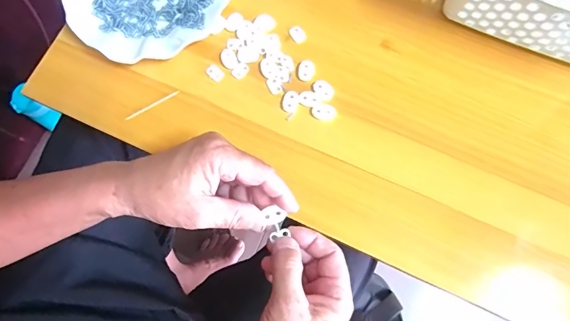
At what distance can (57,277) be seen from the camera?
0.374 meters

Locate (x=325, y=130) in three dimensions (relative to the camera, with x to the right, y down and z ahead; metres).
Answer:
(0.041, -0.031, 0.399)

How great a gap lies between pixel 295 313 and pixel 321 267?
0.178ft

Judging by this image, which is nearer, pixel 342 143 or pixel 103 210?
pixel 103 210

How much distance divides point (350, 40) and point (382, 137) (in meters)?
0.113

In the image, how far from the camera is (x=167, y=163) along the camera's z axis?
0.943 ft

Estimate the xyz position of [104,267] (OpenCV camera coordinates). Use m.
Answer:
(-0.204, 0.122, 0.417)

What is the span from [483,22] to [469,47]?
29 mm

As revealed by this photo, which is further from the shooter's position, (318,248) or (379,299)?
(379,299)

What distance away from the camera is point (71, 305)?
1.224ft

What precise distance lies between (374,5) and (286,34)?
0.106 m

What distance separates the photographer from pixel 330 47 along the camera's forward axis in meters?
0.422

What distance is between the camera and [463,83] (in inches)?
16.46

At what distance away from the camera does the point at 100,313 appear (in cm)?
38.3

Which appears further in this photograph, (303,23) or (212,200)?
(303,23)

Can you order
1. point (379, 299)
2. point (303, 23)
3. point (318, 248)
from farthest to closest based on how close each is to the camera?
point (379, 299), point (303, 23), point (318, 248)

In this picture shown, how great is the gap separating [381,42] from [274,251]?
10.12 inches

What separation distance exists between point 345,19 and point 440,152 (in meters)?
0.177

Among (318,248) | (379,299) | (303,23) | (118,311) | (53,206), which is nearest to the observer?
(53,206)

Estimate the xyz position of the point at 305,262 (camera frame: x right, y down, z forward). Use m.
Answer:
(0.018, 0.091, 0.343)

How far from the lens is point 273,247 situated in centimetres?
32.4

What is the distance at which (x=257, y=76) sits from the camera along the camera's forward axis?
0.412 metres

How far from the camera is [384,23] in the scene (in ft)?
1.421
